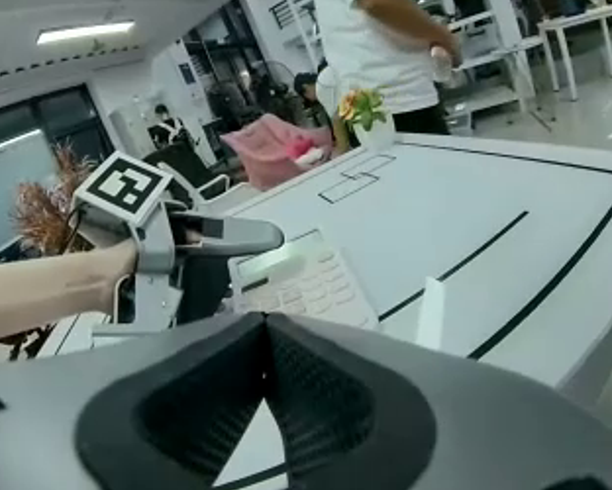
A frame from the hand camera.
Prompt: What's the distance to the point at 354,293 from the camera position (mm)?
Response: 283 millimeters

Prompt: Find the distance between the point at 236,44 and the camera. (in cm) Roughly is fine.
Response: 447 centimeters

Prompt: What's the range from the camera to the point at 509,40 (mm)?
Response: 2258 millimeters

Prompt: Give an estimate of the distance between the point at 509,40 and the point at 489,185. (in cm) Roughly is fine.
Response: 328 centimeters

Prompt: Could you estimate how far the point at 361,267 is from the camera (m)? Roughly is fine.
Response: 0.32 meters

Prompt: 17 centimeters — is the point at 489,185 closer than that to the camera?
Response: nope

